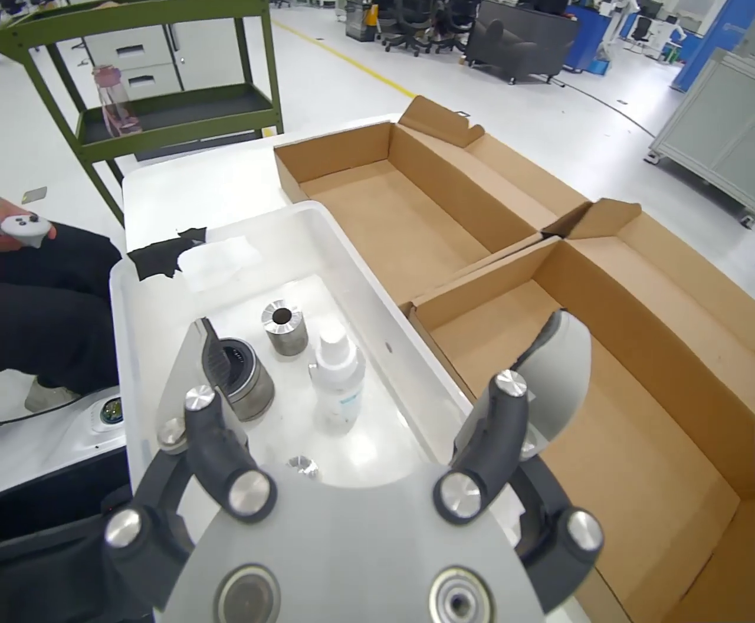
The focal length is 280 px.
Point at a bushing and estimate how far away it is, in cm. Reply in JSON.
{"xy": [284, 328], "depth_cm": 25.6}
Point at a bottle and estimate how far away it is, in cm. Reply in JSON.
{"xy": [337, 378], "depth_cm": 17.7}
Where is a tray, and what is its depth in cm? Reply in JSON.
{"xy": [121, 305], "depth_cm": 21.4}
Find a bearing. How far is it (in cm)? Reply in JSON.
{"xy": [252, 386], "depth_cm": 21.7}
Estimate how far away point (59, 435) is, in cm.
42.8
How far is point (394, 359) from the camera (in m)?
0.248
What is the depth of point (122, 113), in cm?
87.0
